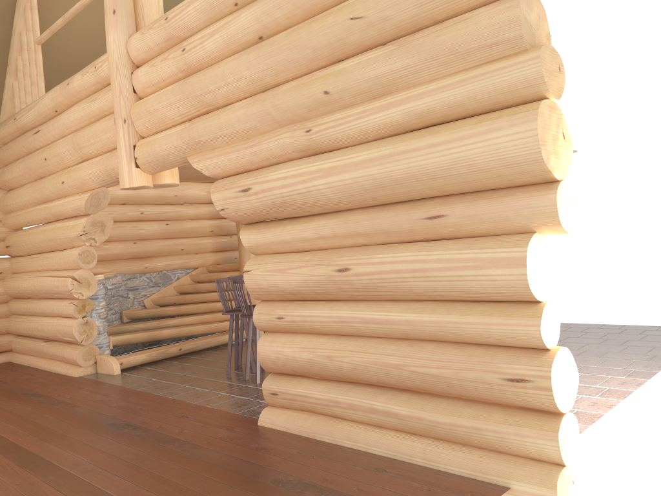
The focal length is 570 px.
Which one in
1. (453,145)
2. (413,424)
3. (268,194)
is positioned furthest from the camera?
(268,194)

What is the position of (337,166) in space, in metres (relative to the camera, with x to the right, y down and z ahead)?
(0.06, -0.66, 4.65)

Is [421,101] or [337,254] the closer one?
[421,101]

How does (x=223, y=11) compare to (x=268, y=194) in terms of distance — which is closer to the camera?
(x=268, y=194)

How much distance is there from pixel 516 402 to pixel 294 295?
222cm

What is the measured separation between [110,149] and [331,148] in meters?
4.18

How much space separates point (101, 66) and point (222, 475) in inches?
225

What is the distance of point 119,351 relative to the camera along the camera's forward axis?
34.2 ft

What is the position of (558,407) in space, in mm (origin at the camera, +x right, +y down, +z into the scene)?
(1415, 993, 3559)

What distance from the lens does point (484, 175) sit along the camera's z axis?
3.81 meters

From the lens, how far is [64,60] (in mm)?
10879

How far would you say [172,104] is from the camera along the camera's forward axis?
6.41 metres

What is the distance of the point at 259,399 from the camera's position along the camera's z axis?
645cm

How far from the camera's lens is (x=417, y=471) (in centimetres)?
410

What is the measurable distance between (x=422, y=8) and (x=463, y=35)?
45cm

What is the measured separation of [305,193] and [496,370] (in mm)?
2148

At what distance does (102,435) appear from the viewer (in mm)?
5613

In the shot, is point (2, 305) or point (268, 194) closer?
point (268, 194)

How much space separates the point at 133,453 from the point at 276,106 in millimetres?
3316

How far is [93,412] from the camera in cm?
653

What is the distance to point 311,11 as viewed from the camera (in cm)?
501

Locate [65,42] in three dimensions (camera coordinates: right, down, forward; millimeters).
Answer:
(-4949, -3840, 10691)

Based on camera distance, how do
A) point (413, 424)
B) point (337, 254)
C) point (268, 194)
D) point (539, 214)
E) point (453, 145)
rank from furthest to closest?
point (268, 194), point (337, 254), point (413, 424), point (453, 145), point (539, 214)
